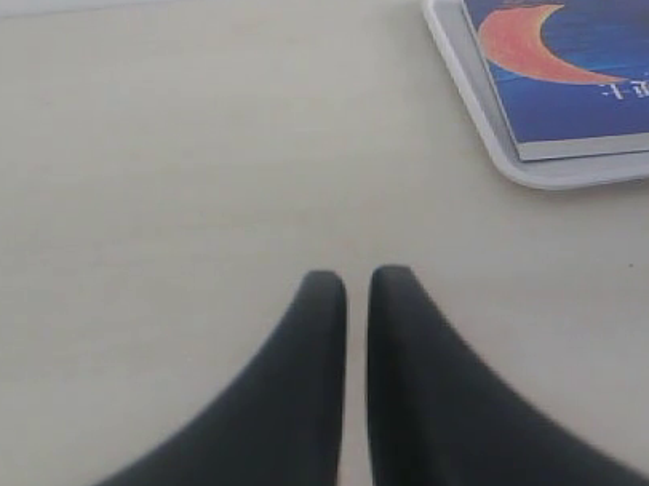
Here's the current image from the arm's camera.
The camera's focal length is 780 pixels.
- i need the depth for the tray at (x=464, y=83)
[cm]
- approximately 48.9 centimetres
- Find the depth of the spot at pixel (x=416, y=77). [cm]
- approximately 52.2 centimetres
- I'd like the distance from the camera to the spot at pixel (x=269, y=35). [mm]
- approximately 595 millimetres
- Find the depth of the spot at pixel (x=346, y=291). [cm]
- approximately 10.7 centimetres
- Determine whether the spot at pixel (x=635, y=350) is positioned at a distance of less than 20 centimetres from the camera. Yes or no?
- no
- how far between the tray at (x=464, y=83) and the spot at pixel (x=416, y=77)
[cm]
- approximately 4.3 centimetres
